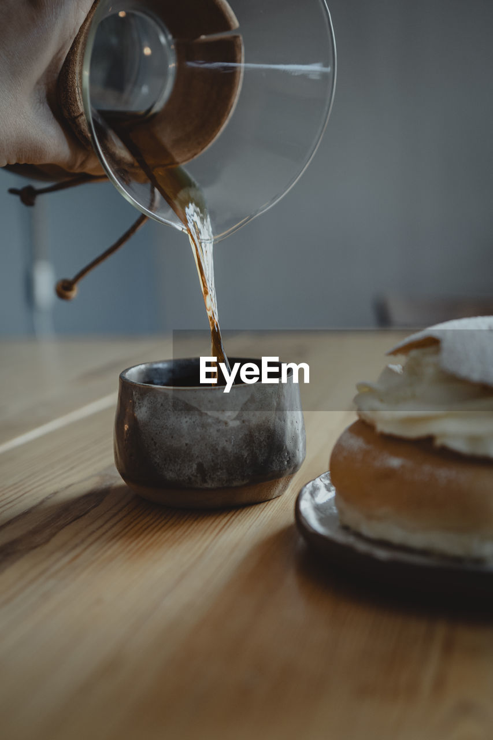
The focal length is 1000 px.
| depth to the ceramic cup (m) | 0.43 |
